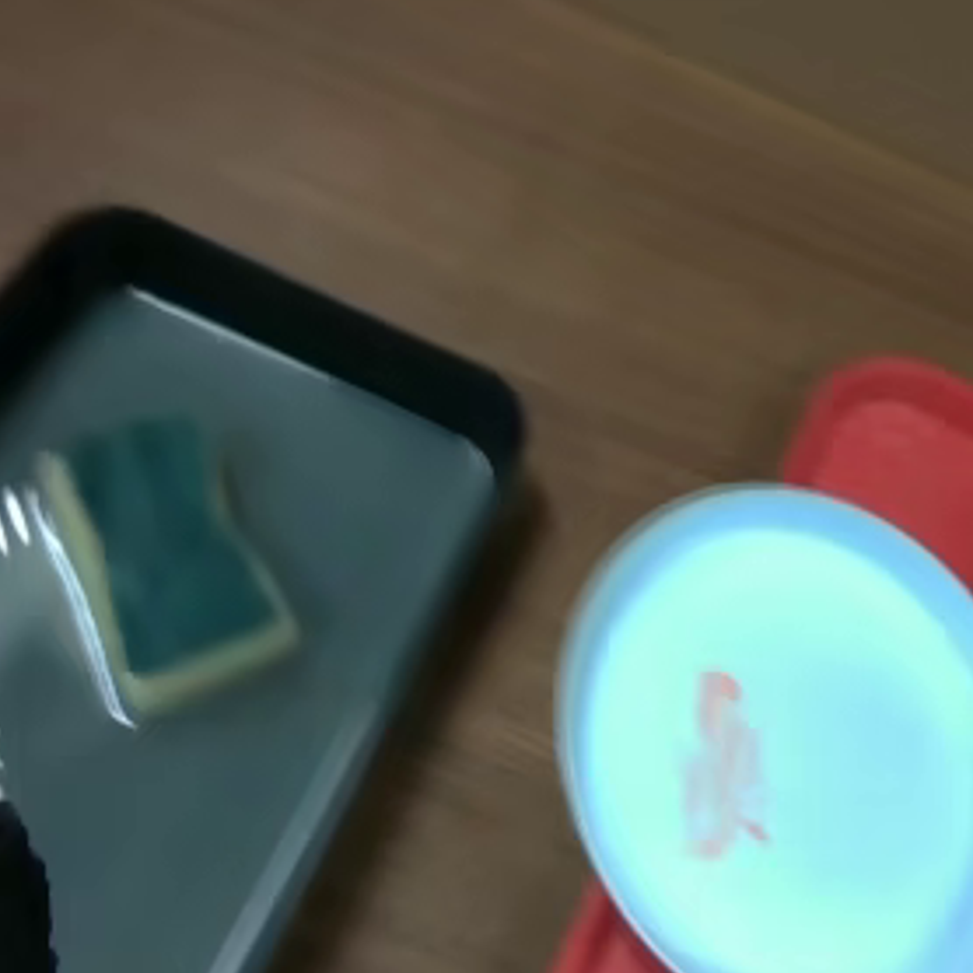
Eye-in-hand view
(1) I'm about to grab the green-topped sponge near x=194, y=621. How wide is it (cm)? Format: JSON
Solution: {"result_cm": 4.9}
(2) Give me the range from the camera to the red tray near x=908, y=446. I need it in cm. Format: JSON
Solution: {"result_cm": 48.9}
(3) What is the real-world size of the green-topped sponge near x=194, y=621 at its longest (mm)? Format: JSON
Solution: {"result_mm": 92}
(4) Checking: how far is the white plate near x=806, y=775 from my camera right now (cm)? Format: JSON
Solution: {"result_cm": 39.1}
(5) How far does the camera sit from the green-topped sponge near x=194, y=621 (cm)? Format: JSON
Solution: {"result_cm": 35.2}
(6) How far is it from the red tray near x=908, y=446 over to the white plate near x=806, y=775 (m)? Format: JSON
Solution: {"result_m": 0.162}
